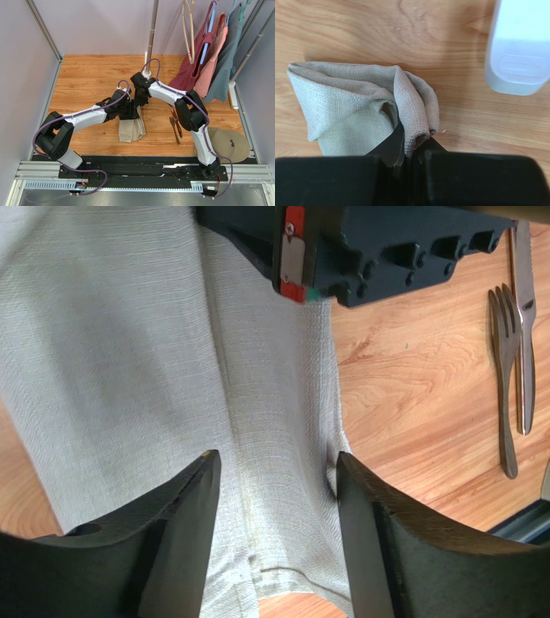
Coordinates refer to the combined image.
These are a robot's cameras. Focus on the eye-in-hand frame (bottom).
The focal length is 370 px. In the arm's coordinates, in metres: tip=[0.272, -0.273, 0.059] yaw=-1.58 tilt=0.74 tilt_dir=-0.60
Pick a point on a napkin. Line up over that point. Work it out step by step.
Napkin: at (124, 361)
Where the gripper would land: (235, 428)
Offset right in the image ≈ -0.050 m
Offset up in the image ≈ 0.038 m
Image right, in the arm's axes = (cos(yaw), sin(yaw)) = (cos(-1.58), sin(-1.58)) = (-0.009, -1.000)
Image up, in the arm's axes = (-sin(yaw), cos(yaw)) = (1.000, -0.009)
Move = offset right * image right + offset up * image up = -0.050 * (-0.009, -1.000) + 0.038 * (1.000, -0.009) = (0.038, 0.050) m
Target = tip + move = (0.272, -0.273) + (0.038, 0.050) = (0.310, -0.223) m
Distance to move = sqrt(0.038^2 + 0.050^2) = 0.063 m
Lined up before the move (within 0.02 m)? 0.063 >= 0.02, so no
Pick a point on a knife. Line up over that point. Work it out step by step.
Knife: at (524, 334)
Where the gripper would land: (235, 428)
Offset right in the image ≈ 0.224 m
Offset up in the image ≈ 0.044 m
Image right, in the arm's axes = (cos(yaw), sin(yaw)) = (cos(-1.58), sin(-1.58)) = (-0.009, -1.000)
Image up, in the arm's axes = (-sin(yaw), cos(yaw)) = (1.000, -0.009)
Move = offset right * image right + offset up * image up = 0.224 * (-0.009, -1.000) + 0.044 * (1.000, -0.009) = (0.042, -0.224) m
Target = tip + move = (0.272, -0.273) + (0.042, -0.224) = (0.314, -0.497) m
Distance to move = sqrt(0.042^2 + (-0.224)^2) = 0.228 m
Lined up before the move (within 0.02 m)? 0.228 >= 0.02, so no
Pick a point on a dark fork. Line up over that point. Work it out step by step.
Dark fork: at (502, 369)
Where the gripper would land: (235, 428)
Offset right in the image ≈ 0.206 m
Offset up in the image ≈ 0.020 m
Image right, in the arm's axes = (cos(yaw), sin(yaw)) = (cos(-1.58), sin(-1.58)) = (-0.009, -1.000)
Image up, in the arm's axes = (-sin(yaw), cos(yaw)) = (1.000, -0.009)
Move = offset right * image right + offset up * image up = 0.206 * (-0.009, -1.000) + 0.020 * (1.000, -0.009) = (0.018, -0.206) m
Target = tip + move = (0.272, -0.273) + (0.018, -0.206) = (0.290, -0.479) m
Distance to move = sqrt(0.018^2 + (-0.206)^2) = 0.207 m
Lined up before the move (within 0.02 m)? 0.207 >= 0.02, so no
